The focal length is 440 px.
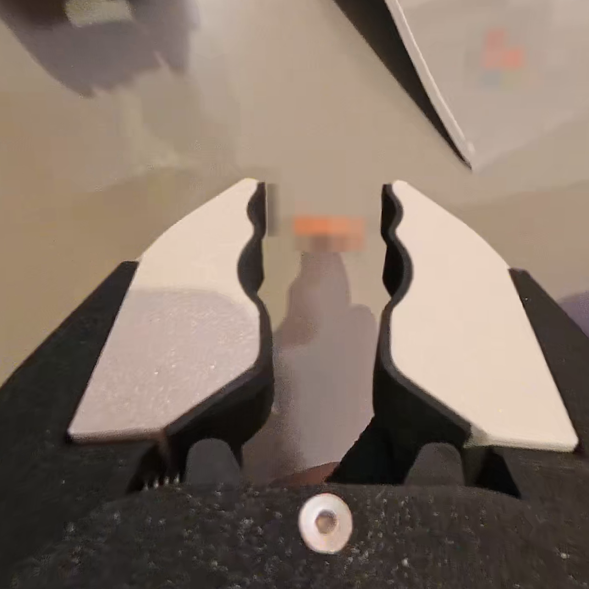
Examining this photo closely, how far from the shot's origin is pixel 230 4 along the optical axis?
0.769 ft

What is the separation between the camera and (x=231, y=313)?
0.277ft

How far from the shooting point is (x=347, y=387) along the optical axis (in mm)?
187

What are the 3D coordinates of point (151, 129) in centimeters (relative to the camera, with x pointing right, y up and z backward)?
(-6.8, 8.0, -20.7)

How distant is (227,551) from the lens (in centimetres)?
5.4

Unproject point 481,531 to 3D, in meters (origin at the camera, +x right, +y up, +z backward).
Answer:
(0.021, -0.026, -0.054)

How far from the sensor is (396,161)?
22.0 centimetres

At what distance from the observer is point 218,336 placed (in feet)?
0.265

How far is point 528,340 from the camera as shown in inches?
3.06

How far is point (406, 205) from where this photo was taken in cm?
10.9

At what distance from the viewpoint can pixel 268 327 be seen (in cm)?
8.2
